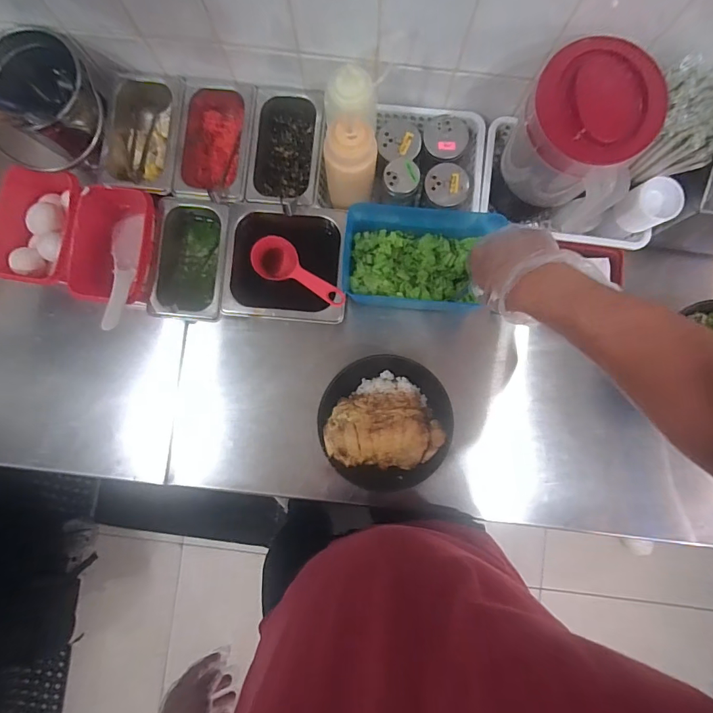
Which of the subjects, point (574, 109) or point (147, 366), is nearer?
point (574, 109)

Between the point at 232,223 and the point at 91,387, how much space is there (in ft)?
1.099

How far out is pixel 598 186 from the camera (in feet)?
1.527

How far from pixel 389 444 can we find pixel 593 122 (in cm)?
44.7

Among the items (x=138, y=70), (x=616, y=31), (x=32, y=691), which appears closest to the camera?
(x=616, y=31)

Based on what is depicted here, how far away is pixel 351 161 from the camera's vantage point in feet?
1.669

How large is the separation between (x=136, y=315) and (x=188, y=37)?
38.7cm

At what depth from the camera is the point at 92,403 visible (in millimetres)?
653

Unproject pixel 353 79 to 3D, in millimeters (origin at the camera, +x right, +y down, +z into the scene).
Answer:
(-3, -323, 495)

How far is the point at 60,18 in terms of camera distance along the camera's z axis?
1.762ft

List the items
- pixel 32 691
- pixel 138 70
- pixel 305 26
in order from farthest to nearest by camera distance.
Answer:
1. pixel 32 691
2. pixel 138 70
3. pixel 305 26

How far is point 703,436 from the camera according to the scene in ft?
0.981

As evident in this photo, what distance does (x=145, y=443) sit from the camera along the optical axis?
0.665m

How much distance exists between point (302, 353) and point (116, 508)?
1089 millimetres

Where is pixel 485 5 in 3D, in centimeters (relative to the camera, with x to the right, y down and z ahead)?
(13.7, -37.3, 45.0)

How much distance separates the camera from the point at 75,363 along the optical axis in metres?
0.647

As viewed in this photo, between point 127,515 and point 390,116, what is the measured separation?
1396 millimetres

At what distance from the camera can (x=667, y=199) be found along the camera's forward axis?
1.755 ft

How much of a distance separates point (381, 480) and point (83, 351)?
19.35 inches

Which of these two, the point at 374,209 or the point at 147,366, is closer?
the point at 374,209

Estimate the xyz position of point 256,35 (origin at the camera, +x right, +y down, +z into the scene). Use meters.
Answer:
(-0.124, -0.399, 0.529)

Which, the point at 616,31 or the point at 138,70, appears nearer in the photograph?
the point at 616,31

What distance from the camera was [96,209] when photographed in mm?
609
